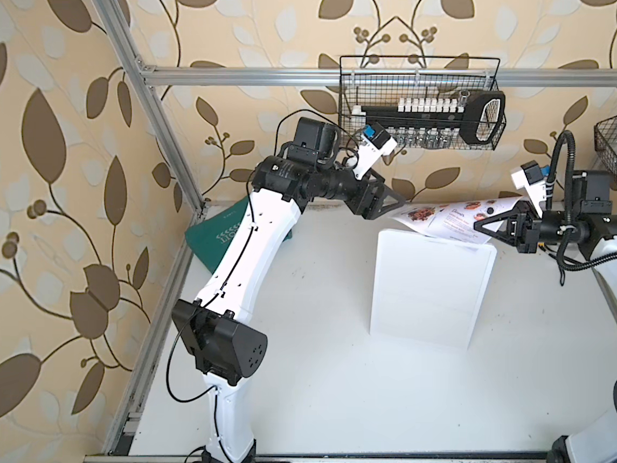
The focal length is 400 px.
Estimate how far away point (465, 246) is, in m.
0.754
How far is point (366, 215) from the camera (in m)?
0.688
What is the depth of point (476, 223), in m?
0.720
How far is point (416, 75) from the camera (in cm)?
90.9
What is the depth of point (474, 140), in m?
0.896
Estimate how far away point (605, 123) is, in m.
0.855
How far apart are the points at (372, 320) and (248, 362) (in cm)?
42.3
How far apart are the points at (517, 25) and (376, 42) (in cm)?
30.6
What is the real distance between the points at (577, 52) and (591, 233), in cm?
54.4
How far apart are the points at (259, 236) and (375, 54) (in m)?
0.595
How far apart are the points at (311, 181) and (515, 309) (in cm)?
68.0
